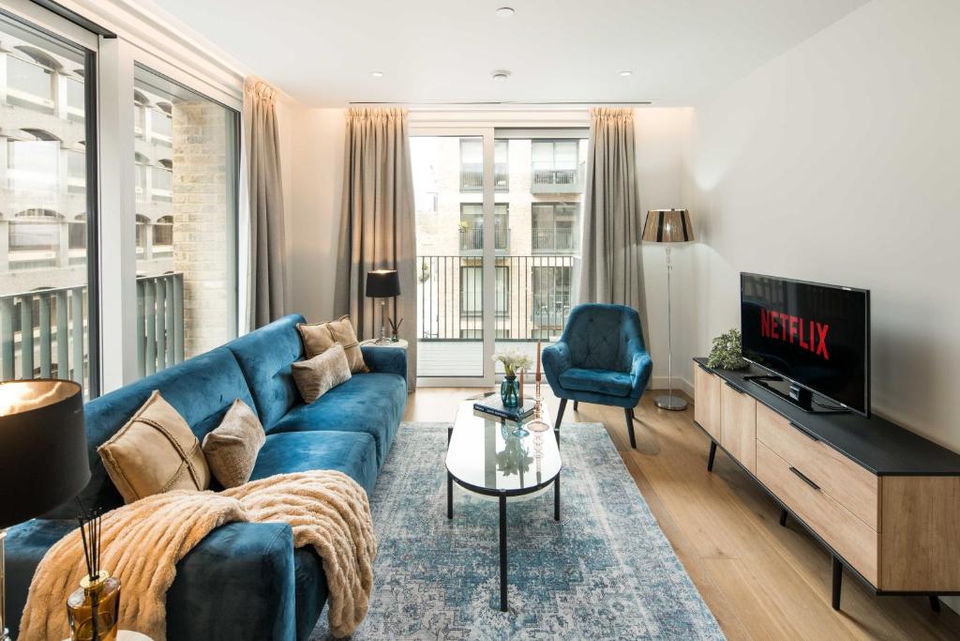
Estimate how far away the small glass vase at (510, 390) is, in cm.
315.2
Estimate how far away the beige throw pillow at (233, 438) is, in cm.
213.3
